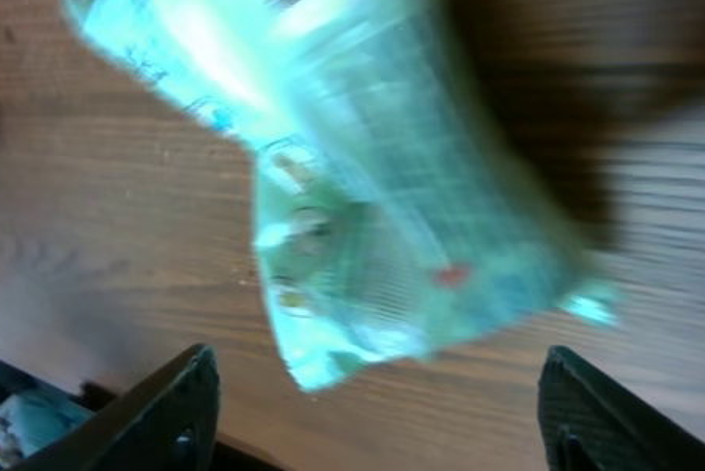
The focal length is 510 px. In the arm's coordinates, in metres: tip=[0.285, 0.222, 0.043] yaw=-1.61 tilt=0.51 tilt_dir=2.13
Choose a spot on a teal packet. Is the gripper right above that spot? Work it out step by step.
Teal packet: at (367, 174)
Spot straight below the gripper: (408, 307)
Offset right in the picture ≈ -0.012 m
Offset up in the picture ≈ 0.027 m
Picture right, in the arm's axes = (cos(yaw), sin(yaw)) = (cos(-1.61), sin(-1.61)) = (-0.039, -0.999)
Picture up, in the arm's axes = (-sin(yaw), cos(yaw)) = (0.999, -0.039)
Move = offset right * picture right + offset up * picture up = -0.012 * (-0.039, -0.999) + 0.027 * (0.999, -0.039) = (0.027, 0.011) m
Target = tip + move = (0.285, 0.222) + (0.027, 0.011) = (0.312, 0.233) m
Length of the move = sqrt(0.027^2 + 0.011^2) = 0.029 m
Lined up (within 0.02 m)? 0.029 >= 0.02, so no
